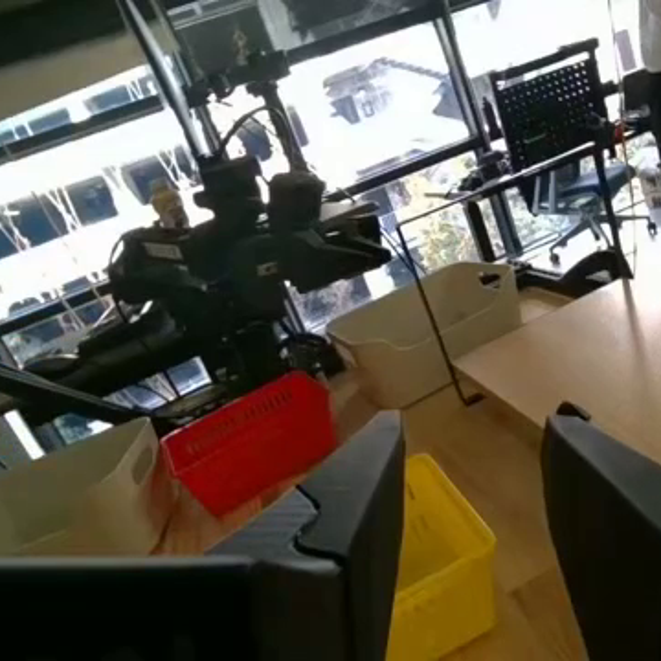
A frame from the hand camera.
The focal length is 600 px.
In image terms, the vertical direction the red basket at 256,443 must move to reach the yellow basket at 443,606 is down.
Judged by distance to the camera, the yellow basket at 443,606 versus the red basket at 256,443 is closer.
The side of the image the red basket at 256,443 must move toward to reach the yellow basket at 443,606 is the right.
